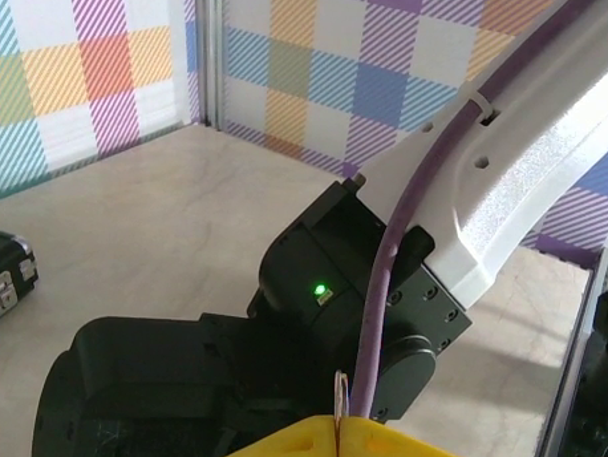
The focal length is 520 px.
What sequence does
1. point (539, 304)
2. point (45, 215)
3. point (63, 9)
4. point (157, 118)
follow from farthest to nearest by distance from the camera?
point (157, 118) > point (63, 9) > point (45, 215) > point (539, 304)

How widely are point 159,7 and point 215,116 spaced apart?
8.90 inches

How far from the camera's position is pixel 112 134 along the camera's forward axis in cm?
87.6

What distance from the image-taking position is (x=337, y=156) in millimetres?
942

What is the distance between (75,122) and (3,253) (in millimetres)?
350

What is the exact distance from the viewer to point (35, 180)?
783 millimetres

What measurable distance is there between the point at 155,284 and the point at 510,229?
46.5 centimetres

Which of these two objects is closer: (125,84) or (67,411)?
(67,411)

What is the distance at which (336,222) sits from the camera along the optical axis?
0.738 feet

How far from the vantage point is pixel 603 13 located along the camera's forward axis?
7.18 inches

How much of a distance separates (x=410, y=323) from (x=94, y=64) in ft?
2.48

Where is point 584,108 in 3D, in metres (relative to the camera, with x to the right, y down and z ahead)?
(0.099, -0.042, 0.179)

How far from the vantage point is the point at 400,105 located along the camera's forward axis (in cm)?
83.6

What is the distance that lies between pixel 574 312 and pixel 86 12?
0.77 metres

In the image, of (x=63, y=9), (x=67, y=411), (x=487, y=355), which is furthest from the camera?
(x=63, y=9)

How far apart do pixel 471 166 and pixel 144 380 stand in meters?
0.14

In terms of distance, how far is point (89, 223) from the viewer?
68.2 centimetres

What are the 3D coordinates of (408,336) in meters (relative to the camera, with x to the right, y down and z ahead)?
(0.041, 0.042, 0.201)

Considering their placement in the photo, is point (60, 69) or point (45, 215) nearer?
point (45, 215)

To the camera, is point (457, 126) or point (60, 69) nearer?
point (457, 126)

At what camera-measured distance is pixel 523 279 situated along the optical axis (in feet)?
2.16

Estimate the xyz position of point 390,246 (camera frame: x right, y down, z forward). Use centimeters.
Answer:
(3.2, 0.7, 19.2)

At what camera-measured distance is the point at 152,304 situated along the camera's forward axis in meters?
0.56
